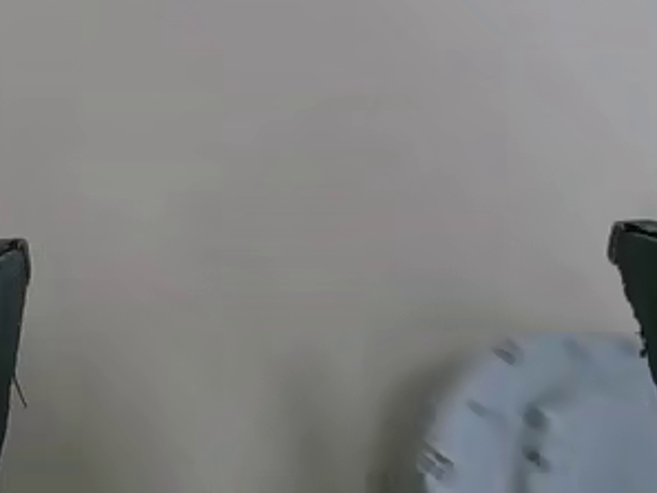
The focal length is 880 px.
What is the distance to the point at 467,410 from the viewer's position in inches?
7.80

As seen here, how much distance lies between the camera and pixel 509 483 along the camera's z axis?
0.628ft

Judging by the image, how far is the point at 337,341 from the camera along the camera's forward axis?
8.69 inches

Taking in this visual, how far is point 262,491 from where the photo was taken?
0.188 metres

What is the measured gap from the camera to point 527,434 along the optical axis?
0.200 meters

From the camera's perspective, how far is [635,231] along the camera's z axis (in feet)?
0.350

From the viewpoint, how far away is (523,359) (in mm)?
214

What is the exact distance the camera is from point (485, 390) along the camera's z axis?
0.203 m
